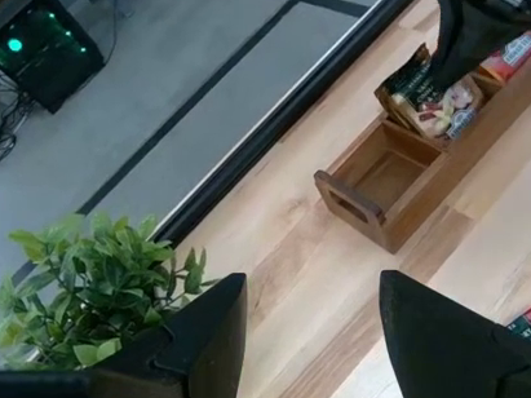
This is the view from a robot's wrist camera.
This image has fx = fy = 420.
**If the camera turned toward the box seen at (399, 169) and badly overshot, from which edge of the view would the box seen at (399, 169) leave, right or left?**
left

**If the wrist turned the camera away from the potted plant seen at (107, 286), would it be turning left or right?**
right

